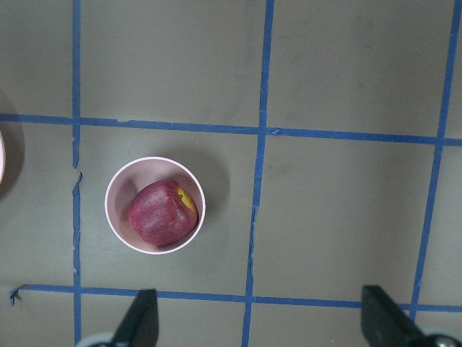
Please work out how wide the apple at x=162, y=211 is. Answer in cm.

7.3 centimeters.

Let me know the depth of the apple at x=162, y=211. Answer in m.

0.385 meters.

